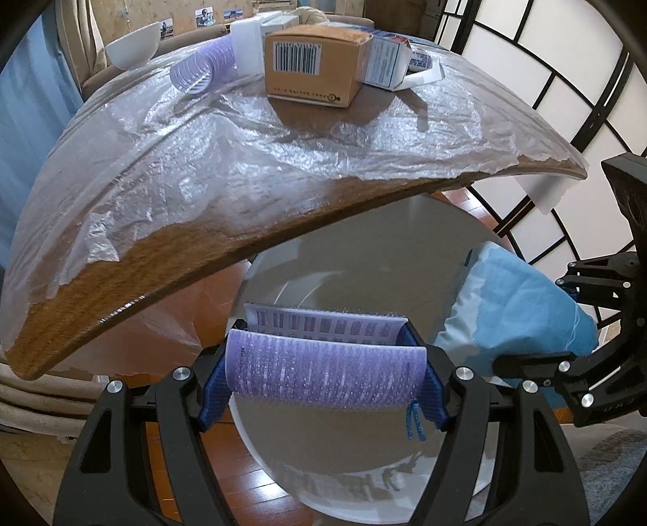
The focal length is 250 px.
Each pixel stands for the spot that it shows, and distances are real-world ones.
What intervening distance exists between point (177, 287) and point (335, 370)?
6.1 centimetres

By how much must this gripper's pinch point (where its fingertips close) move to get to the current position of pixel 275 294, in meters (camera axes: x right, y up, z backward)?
(-0.030, 0.016, -0.028)

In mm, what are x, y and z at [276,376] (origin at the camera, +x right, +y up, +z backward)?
(-15, -38, -79)

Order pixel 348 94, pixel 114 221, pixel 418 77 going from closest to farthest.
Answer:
pixel 114 221, pixel 348 94, pixel 418 77

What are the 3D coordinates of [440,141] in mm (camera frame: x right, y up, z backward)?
(69, 71, -120)

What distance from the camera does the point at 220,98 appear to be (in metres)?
0.125

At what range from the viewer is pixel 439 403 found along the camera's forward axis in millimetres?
65

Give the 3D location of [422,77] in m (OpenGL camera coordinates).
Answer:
(0.078, 0.144, -0.141)

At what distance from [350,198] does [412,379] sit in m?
0.072

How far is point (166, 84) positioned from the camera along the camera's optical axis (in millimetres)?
147

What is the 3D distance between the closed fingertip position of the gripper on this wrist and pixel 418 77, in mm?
193

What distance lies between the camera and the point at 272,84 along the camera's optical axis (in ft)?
0.385

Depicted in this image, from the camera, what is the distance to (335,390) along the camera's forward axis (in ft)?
0.259

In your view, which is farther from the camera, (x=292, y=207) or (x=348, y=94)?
(x=348, y=94)

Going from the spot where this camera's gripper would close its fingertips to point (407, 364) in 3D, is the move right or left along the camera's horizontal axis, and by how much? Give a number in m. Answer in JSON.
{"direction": "right", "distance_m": 0.031}

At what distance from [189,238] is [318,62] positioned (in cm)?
10.8

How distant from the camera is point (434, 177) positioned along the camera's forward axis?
4.13 inches

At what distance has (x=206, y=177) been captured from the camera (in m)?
0.093

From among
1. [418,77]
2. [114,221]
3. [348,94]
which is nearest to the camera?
[114,221]

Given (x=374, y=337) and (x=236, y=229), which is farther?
(x=374, y=337)

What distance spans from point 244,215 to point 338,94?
90mm

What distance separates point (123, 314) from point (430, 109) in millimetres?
209

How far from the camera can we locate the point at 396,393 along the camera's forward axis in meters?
0.079

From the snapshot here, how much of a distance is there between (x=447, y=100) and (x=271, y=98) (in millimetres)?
142

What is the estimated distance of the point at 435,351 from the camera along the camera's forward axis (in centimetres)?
8.9

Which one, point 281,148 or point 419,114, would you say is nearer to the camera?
point 281,148

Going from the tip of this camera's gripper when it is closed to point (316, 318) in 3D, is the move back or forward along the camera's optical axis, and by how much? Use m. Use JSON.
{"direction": "back", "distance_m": 0.023}
